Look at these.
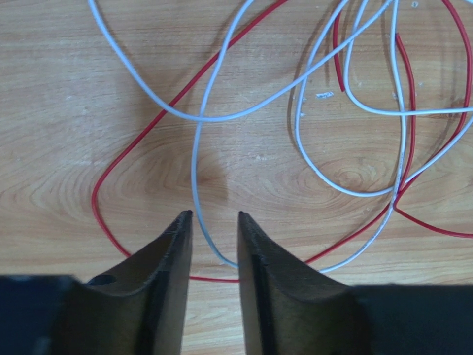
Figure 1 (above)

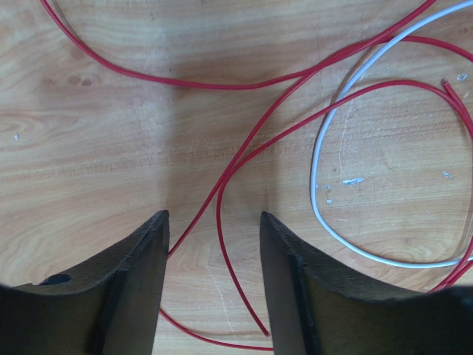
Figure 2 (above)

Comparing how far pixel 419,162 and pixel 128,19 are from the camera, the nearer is pixel 128,19.
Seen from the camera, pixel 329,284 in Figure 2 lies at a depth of 7.2 centimeters.
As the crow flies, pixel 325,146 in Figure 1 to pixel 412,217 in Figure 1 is 8.2 centimeters.
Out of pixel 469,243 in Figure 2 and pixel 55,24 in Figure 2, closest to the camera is pixel 55,24 in Figure 2.
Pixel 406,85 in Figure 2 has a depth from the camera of 12.5 centimeters.
